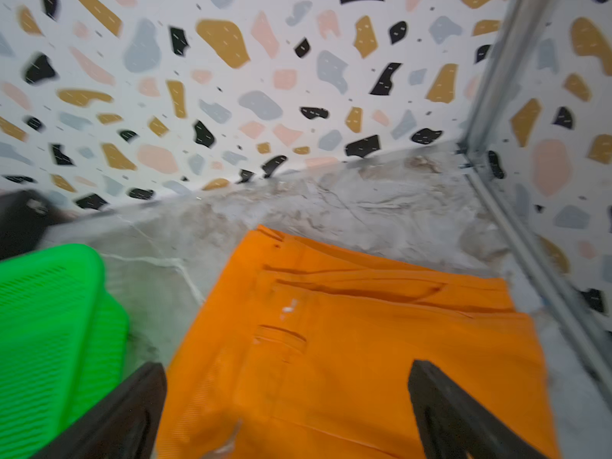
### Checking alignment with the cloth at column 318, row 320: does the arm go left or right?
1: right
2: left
1

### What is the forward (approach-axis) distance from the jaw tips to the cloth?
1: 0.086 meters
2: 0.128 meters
2

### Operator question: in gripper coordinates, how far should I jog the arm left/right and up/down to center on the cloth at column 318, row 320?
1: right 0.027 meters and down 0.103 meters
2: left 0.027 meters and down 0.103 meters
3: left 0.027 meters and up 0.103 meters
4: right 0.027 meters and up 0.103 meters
1

